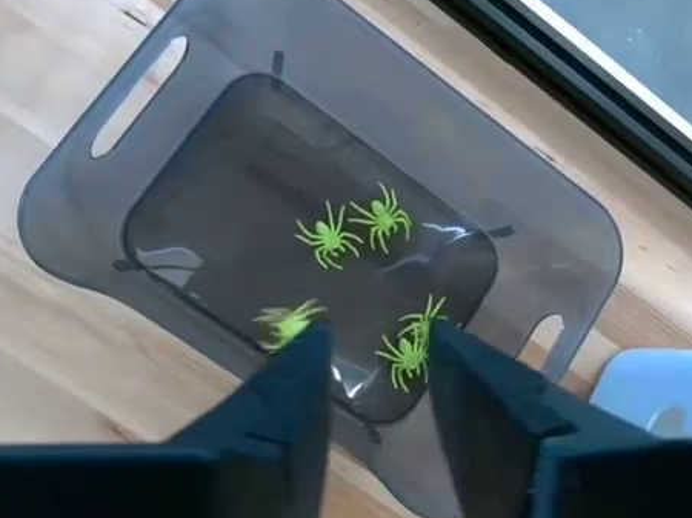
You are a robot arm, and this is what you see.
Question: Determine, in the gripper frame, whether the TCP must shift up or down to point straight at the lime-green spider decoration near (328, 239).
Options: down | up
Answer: down

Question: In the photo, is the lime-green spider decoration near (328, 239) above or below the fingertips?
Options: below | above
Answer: above

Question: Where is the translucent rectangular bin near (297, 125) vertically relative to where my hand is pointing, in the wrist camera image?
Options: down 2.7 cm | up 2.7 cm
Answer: up 2.7 cm

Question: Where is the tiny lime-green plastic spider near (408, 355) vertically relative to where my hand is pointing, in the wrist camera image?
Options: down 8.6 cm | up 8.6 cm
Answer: down 8.6 cm

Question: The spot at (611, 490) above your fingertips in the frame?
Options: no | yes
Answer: no

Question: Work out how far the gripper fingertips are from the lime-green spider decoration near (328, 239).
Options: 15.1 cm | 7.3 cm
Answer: 15.1 cm

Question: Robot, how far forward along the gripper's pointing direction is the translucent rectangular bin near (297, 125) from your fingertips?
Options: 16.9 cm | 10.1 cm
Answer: 16.9 cm

